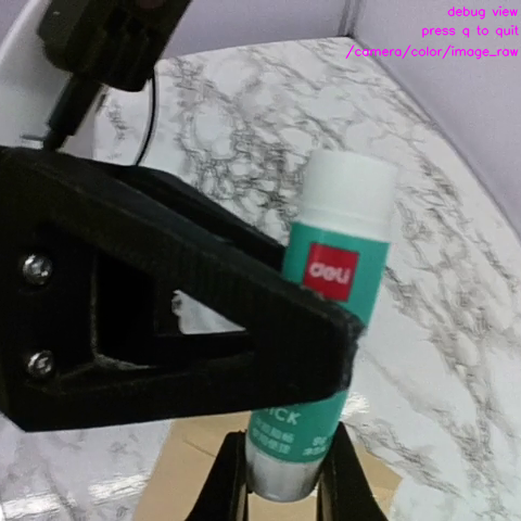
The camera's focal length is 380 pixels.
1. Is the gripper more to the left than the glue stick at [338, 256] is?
yes
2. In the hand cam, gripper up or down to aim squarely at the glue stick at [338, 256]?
up
